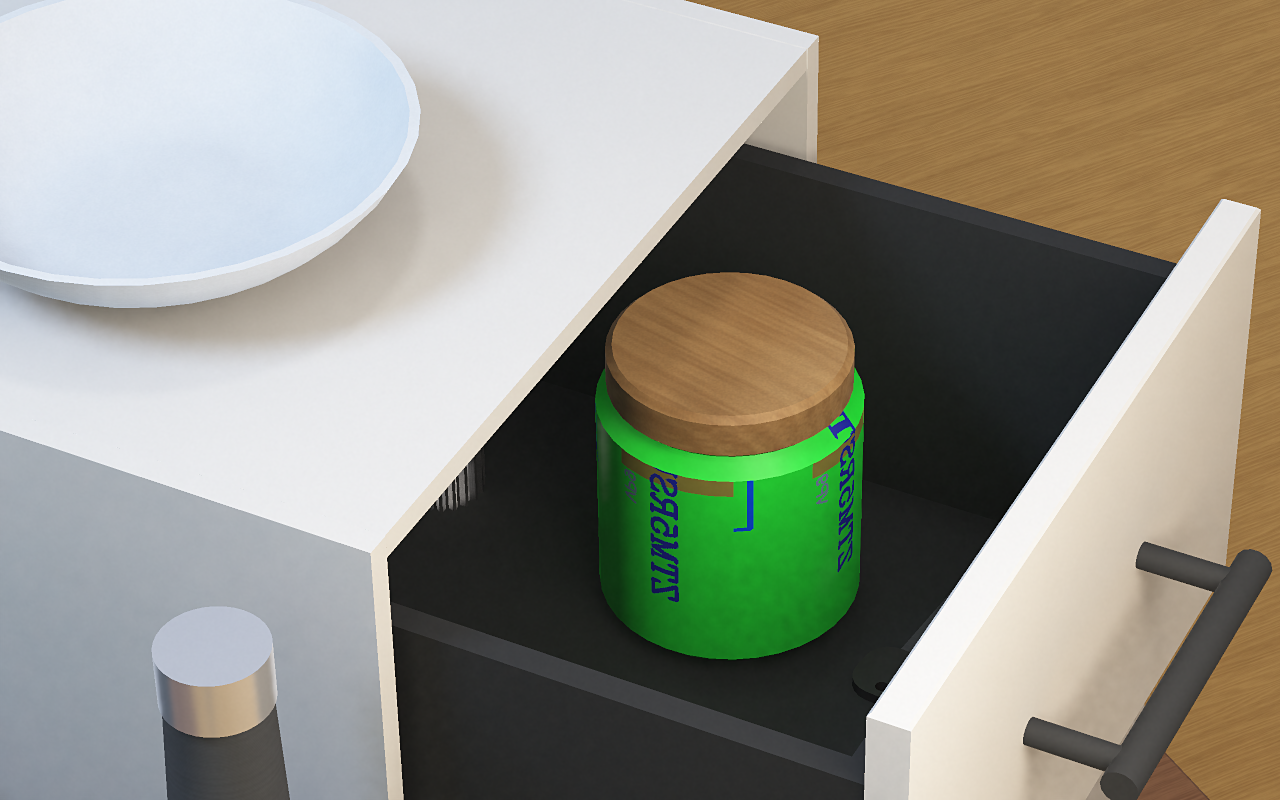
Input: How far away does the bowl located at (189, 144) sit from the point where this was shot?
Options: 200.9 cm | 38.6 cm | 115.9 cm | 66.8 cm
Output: 115.9 cm
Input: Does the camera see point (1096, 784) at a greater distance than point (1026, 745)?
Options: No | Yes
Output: Yes
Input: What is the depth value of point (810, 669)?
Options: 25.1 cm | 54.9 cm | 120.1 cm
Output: 120.1 cm
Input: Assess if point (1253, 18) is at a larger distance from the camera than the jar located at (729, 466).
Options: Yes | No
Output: Yes
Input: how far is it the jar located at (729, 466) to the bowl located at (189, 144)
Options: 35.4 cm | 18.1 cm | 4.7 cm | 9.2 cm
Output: 18.1 cm
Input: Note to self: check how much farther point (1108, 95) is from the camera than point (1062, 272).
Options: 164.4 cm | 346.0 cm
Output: 164.4 cm
